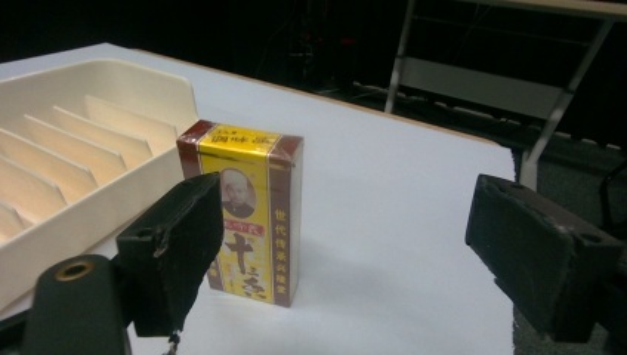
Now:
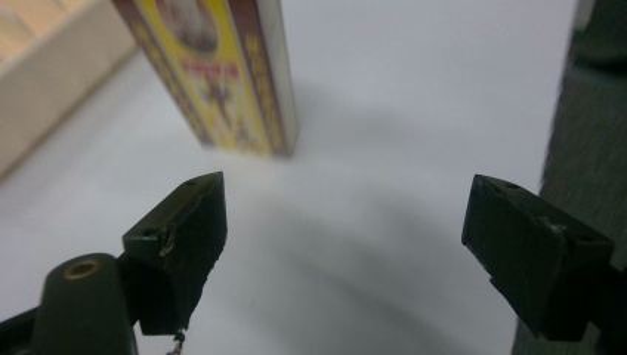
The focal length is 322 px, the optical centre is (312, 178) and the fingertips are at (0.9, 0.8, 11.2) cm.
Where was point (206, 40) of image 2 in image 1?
[246, 208]
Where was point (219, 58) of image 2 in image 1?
[251, 221]
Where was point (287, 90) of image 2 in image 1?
[296, 249]
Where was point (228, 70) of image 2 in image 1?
[255, 230]
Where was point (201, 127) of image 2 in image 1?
[216, 273]
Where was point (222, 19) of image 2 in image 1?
[262, 196]
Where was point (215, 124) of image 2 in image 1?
[229, 272]
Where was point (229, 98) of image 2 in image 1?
[249, 251]
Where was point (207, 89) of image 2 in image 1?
[233, 243]
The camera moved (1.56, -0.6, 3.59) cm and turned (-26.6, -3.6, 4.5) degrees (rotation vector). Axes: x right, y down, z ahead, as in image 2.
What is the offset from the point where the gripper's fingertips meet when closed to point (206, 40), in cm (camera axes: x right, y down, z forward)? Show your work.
Same point in image 1: (246, 208)
Lens distortion: small
With the camera's turn undone = (246, 208) rotated by (26.6, 3.6, -4.5) degrees = (260, 58)
Parallax in x = 260 - 206 = 54 px
Pixels from centre = 260 - 312 = -52 px
Depth = (focal length × move right - pixels from centre × move ahead) / parallax = (322 × 1.56 - (-52) × 3.59) / 54 = (502.32 - (-186.68)) / 54 = 689 / 54 = 12.8 cm
Right of the camera = (x - centre x) × depth / focal length = (206 - 312) × 12.8 / 322 = -4.2 cm
Down from the camera = (y - centre y) × depth / focal length = (40 - 178) × 12.8 / 322 = -5.5 cm
Offset = (right, down, depth) - fingertips = (-4.2, -5.5, 12.8) - (0.9, 0.8, 11.2) = (-5.1, -6.3, 1.6) cm
Would closing now pinch that exact spot? no
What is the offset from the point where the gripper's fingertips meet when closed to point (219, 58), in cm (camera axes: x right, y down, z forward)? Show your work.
Same point in image 1: (251, 221)
Lens distortion: small
With the camera's turn undone = (251, 221) rotated by (26.6, 3.6, -4.5) degrees = (267, 72)
Parallax in x = 267 - 219 = 48 px
Pixels from centre = 267 - 312 = -45 px
Depth = (focal length × move right - pixels from centre × move ahead) / parallax = (322 × 1.56 - (-45) × 3.59) / 48 = (502.32 - (-161.55)) / 48 = 663.87 / 48 = 13.8 cm
Right of the camera = (x - centre x) × depth / focal length = (219 - 312) × 13.8 / 322 = -4.0 cm
Down from the camera = (y - centre y) × depth / focal length = (58 - 178) × 13.8 / 322 = -5.1 cm
Offset = (right, down, depth) - fingertips = (-4.0, -5.1, 13.8) - (0.9, 0.8, 11.2) = (-4.9, -5.9, 2.6) cm
Would closing now pinch that exact spot? no
